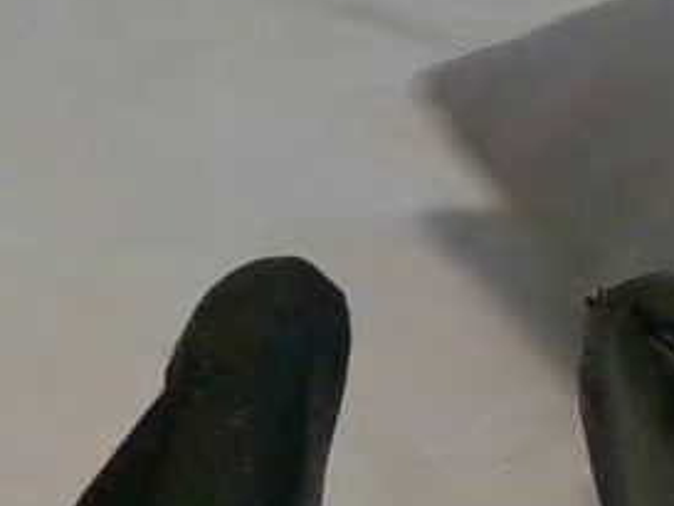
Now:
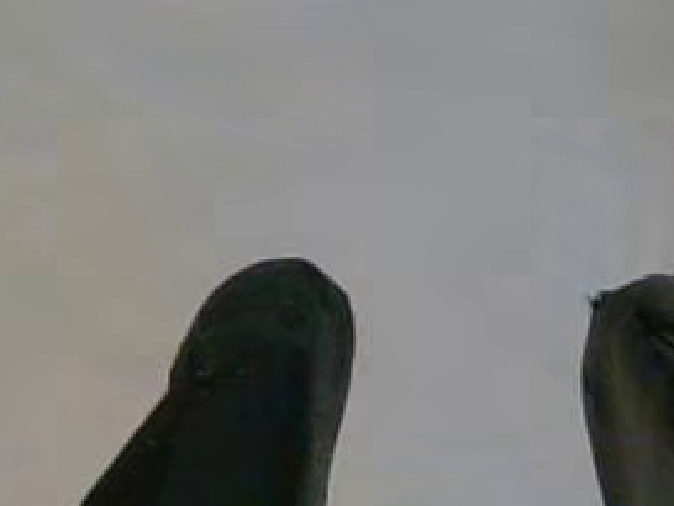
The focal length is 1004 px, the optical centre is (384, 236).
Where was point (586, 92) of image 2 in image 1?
[370, 240]
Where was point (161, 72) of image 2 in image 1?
[90, 164]
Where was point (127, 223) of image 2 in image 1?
[26, 245]
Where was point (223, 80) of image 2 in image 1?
[131, 178]
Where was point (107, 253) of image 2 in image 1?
[4, 260]
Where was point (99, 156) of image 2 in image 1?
[24, 203]
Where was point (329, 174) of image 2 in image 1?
[179, 248]
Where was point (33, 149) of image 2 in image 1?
out of view
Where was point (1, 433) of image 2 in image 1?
out of view
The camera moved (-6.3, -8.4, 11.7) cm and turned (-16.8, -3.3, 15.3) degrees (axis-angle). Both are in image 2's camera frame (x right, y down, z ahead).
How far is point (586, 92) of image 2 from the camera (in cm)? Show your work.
Match in image 1: (370, 240)
Lens distortion: small
With the camera's turn undone = (370, 240) rotated by (16.8, 3.3, -15.3) degrees = (389, -63)
Parallax in x = 389 - 586 = -197 px
Pixels from centre = 389 - 384 = 5 px
Depth = (focal length * move right - pixels from centre * move ahead) / parallax = (1004 * (-6.3) - 5 * 11.7) / (-197) = (-6325.2 - 58.5) / (-197) = -6383.7 / (-197) = 32.4 cm
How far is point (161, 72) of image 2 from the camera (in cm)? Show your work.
Match in image 1: (90, 164)
Lens distortion: small
With the camera's turn undone = (90, 164) rotated by (16.8, 3.3, -15.3) degrees = (88, -61)
Parallax in y = -61 - 72 = -133 px
Pixels from centre = -61 - 236 = -297 px
Depth = (focal length * move down - pixels from centre * move ahead) / parallax = (1004 * (-8.4) - (-297) * 11.7) / (-133) = (-8433.6 - (-3474.9)) / (-133) = -4958.7 / (-133) = 37.3 cm
